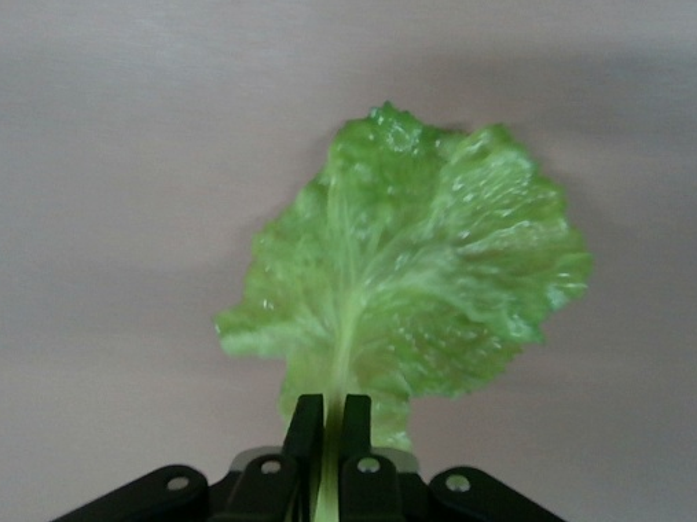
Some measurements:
Query: If I drew a straight line from the surface at (425, 422) to the leaf @ (417, 267), how long would it be, in inches?
Result: 4.1 inches
Query: Report the depth value at the leaf @ (417, 267). I need it in inches.
Result: 7.5 inches
Query: Tell me the distance from the camera to the surface at (70, 372). I need it in inches.
Result: 10.6 inches
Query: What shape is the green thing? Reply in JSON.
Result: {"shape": "irregular fan with ruffled edges"}
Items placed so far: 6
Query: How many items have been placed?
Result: 6 items
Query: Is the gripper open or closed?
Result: The gripper is nearly closed, with only a narrow gap between its fingers.
Query: Along the viewing direction, how far away is the surface at (238, 13), in inches?
Result: 7.9 inches
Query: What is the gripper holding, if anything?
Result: It appears to be holding a green lettuce leaf by its stem.
